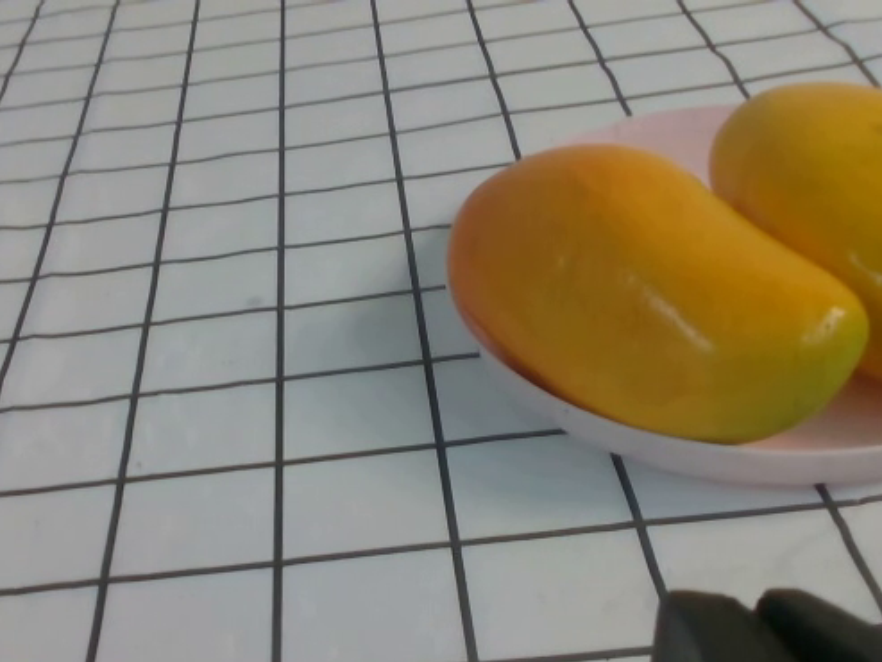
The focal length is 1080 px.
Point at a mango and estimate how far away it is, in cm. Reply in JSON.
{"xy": [643, 287], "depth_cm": 27.6}
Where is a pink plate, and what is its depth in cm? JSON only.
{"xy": [723, 457], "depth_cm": 28.0}
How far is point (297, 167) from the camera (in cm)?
46.9
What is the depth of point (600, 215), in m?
0.289
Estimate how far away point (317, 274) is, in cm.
40.6
